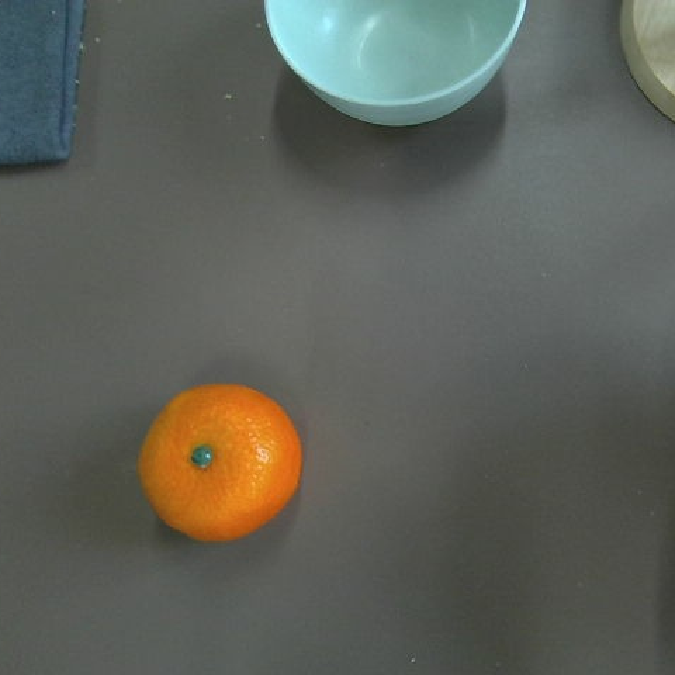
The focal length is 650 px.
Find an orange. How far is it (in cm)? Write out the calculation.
Location: (221, 450)
Endpoints: (165, 407), (273, 515)
Span in the image = sqrt((273 - 165)^2 + (515 - 407)^2) = 153 px
Actual span ≈ 7.0 cm
Distance = focal length * actual span / span in the image = 650 * 7.0 / 153 = 29.7 cm
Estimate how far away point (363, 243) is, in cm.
36.4
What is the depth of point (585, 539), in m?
0.320
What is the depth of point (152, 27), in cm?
40.7
